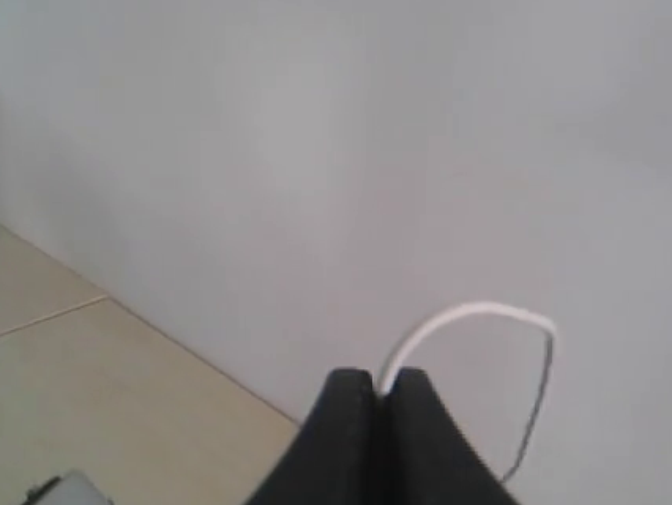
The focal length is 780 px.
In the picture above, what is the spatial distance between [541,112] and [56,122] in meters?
0.740

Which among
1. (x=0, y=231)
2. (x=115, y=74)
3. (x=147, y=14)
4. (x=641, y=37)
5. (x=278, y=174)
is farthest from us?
(x=0, y=231)

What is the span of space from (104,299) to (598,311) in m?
0.724

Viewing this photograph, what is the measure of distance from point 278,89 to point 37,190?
1.832 ft

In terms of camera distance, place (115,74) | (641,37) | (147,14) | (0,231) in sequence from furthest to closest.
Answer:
(0,231), (115,74), (147,14), (641,37)

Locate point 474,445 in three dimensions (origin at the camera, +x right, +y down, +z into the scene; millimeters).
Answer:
(126, 176, 718)

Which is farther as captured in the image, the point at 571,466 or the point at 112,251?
the point at 112,251

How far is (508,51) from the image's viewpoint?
58.0 cm

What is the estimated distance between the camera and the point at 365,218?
28.86 inches

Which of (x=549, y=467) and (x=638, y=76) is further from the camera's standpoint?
(x=549, y=467)

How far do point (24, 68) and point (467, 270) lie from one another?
29.36 inches

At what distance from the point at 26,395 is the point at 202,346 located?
20.1 cm

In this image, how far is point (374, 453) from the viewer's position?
10.4 cm

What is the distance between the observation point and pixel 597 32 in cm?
52.9

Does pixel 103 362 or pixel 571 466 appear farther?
pixel 103 362

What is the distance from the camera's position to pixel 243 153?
32.60 inches

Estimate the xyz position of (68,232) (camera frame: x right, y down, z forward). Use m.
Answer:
(-0.382, -0.029, 1.140)

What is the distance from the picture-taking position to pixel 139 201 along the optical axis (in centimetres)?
99.1

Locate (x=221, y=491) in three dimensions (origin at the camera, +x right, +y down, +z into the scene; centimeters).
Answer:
(-11.1, 23.4, 78.9)

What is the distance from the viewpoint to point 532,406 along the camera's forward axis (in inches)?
26.03

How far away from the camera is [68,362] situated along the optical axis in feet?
3.157

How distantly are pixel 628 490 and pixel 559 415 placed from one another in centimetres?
7.5

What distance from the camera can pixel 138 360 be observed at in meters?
0.975
